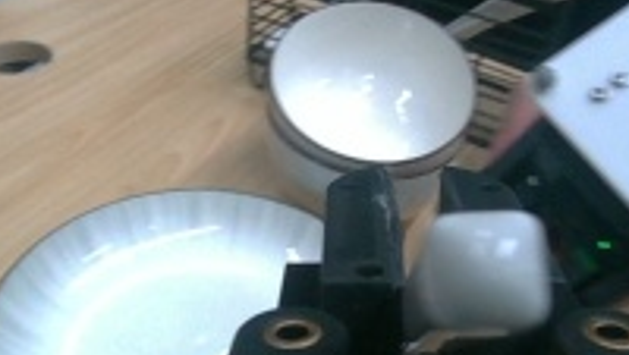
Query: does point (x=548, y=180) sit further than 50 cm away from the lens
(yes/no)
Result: no
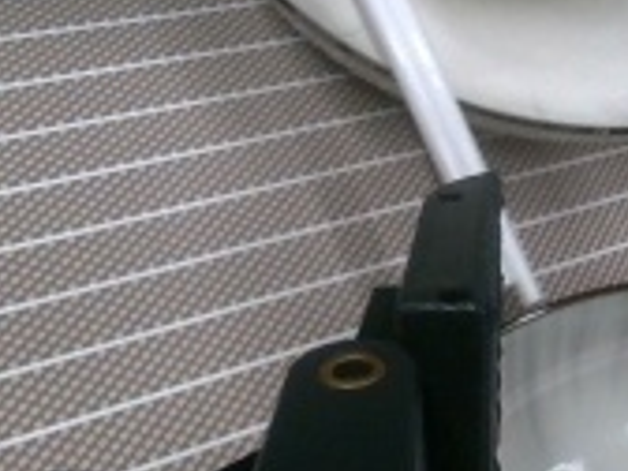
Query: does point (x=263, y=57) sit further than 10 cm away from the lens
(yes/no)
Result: yes
